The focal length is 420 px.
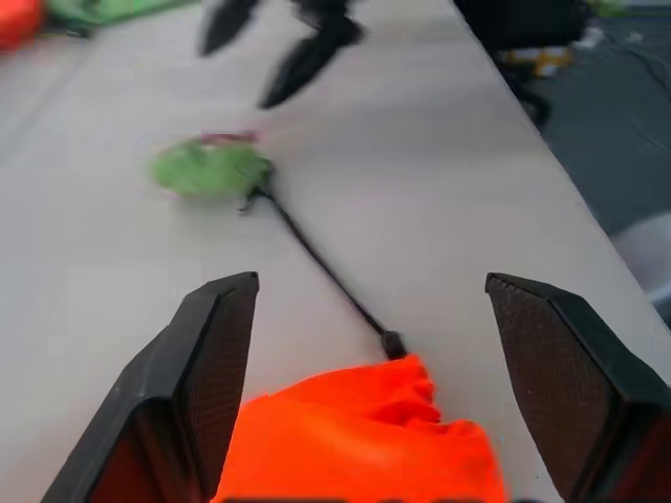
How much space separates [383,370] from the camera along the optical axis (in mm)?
164

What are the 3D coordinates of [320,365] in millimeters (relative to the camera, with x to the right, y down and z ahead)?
(-6, 48, 177)

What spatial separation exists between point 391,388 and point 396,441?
22mm

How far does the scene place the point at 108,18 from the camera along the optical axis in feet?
1.512

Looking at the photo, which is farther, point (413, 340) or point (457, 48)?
point (457, 48)

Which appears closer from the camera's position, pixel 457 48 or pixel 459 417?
pixel 459 417

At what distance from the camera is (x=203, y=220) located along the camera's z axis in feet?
0.774

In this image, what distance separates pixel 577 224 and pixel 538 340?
0.565ft

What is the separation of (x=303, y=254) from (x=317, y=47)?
135 mm

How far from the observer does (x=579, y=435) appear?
0.220 feet

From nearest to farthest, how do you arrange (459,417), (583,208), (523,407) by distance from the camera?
(523,407), (459,417), (583,208)

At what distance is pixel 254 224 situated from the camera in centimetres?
23.1

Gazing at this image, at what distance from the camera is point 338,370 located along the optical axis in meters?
0.174

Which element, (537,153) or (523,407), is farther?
(537,153)

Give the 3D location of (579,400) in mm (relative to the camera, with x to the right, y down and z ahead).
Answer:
(40, 24, 67)

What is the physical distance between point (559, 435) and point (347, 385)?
98mm

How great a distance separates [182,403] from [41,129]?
347mm

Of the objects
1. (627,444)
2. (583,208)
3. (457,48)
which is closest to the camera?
(627,444)

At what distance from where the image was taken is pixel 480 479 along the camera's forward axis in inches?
5.26

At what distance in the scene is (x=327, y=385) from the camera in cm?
16.3

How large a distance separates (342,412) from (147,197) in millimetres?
178

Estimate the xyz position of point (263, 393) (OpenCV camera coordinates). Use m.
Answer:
(-0.029, 0.058, 0.169)

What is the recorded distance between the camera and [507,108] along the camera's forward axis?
29.6 cm
